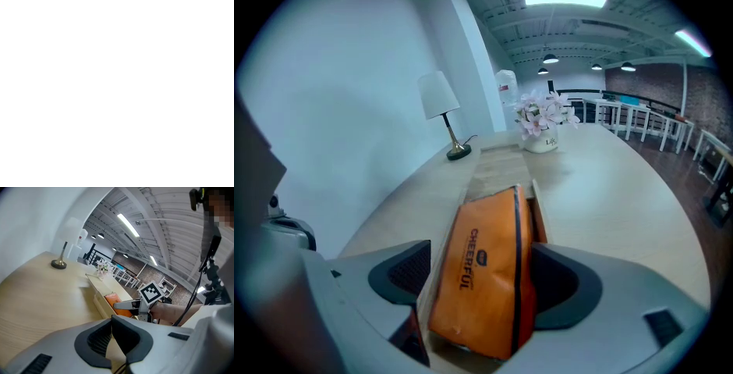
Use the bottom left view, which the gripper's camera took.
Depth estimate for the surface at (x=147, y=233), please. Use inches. Maybe 99 in.
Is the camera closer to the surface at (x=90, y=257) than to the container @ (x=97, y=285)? No
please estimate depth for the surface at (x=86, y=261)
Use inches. The surface at (x=86, y=261) sits about 148 in away.
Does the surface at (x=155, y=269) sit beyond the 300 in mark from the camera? No
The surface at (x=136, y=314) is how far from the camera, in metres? It's 0.25 m away.
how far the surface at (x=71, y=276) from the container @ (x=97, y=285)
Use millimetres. Around 232 mm, point to point.
